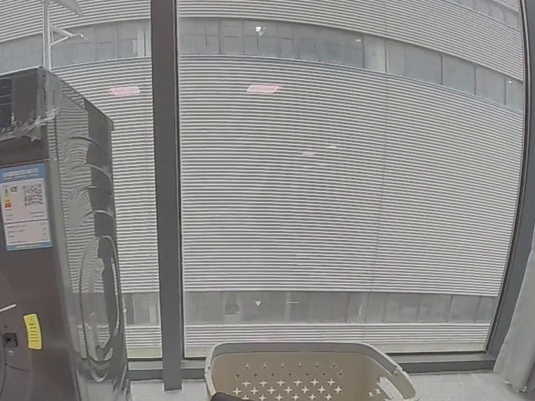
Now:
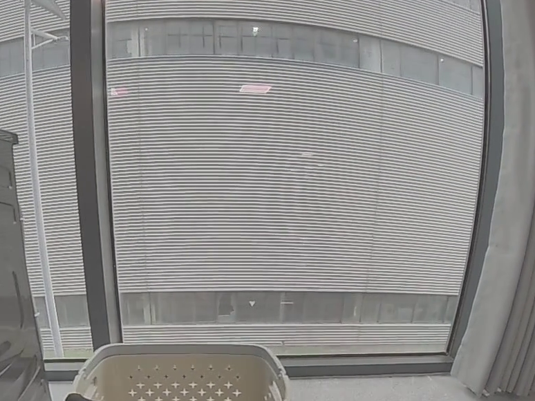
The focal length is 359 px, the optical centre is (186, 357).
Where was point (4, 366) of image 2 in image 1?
[108, 366]
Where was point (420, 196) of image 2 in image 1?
[469, 201]
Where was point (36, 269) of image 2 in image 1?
hidden
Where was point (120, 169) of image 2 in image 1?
[191, 165]
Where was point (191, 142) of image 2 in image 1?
[263, 141]
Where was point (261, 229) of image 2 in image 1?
[326, 230]
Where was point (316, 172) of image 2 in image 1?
[378, 176]
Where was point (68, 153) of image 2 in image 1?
[139, 146]
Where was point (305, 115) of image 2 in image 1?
[370, 121]
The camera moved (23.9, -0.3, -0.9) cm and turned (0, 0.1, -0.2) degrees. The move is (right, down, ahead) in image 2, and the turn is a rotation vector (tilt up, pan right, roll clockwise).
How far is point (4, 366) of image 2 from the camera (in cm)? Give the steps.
In image 1: (108, 366)
Lens distortion: too large to triangulate
Estimated depth ≈ 73.3 cm
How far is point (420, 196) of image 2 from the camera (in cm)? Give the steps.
In image 1: (469, 201)
Lens distortion: too large to triangulate
Estimated depth ≈ 113.7 cm
